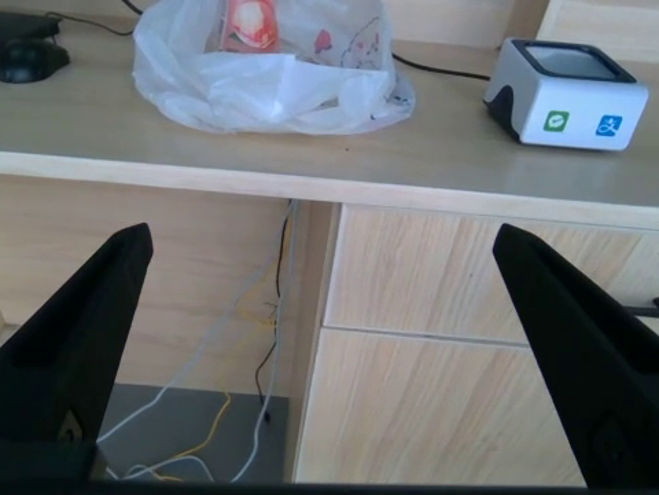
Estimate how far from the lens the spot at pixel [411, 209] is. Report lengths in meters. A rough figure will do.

0.33 meters

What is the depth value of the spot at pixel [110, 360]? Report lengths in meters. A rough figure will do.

0.09 meters

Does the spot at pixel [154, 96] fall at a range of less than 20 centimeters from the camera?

nope

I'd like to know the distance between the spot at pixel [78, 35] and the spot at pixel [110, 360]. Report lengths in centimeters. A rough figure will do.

62 centimeters

